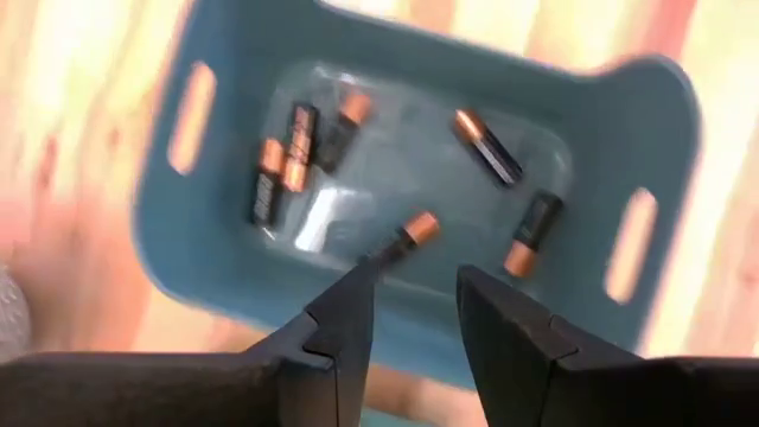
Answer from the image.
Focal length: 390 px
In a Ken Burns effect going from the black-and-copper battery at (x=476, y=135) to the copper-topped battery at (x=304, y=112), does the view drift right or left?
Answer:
Left.
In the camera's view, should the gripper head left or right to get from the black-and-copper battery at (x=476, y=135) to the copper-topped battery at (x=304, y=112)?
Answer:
Left.
